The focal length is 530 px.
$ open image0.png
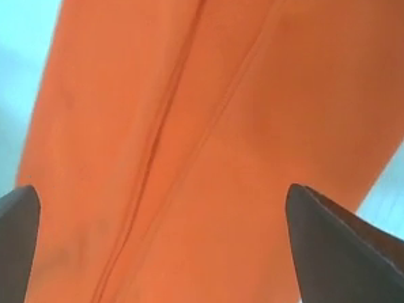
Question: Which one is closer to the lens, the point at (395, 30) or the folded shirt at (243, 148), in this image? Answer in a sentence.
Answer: The point at (395, 30) sits closer.

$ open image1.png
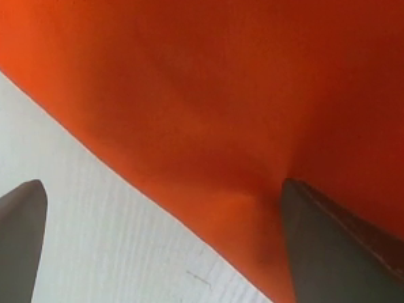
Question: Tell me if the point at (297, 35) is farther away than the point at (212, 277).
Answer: no

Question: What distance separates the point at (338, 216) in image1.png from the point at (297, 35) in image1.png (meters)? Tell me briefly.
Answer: ~0.049 meters

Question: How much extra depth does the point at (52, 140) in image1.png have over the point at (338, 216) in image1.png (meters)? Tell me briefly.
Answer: About 0.088 meters.

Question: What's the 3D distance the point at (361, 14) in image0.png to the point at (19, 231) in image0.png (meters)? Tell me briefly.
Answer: Estimated: 0.210 meters.

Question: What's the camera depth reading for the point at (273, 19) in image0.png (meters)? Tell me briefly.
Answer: About 0.289 meters.

